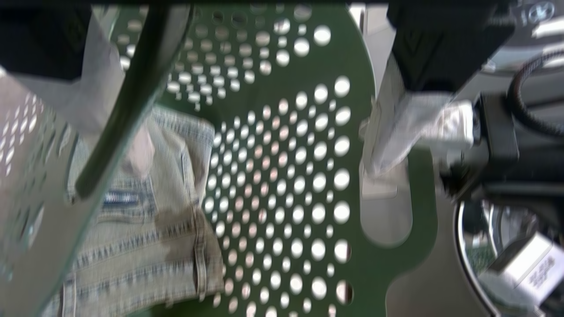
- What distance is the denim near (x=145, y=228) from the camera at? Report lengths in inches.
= 13.6
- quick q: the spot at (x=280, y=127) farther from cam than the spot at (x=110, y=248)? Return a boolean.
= true
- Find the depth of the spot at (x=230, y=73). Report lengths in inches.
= 16.0
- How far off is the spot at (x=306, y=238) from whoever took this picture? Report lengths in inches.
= 13.7
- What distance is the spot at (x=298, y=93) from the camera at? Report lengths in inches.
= 15.8
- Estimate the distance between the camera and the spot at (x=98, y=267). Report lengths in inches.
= 12.2
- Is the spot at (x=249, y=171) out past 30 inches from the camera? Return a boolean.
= false
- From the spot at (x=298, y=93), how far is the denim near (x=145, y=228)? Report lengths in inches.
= 10.6
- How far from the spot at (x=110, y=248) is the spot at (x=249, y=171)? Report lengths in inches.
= 8.0
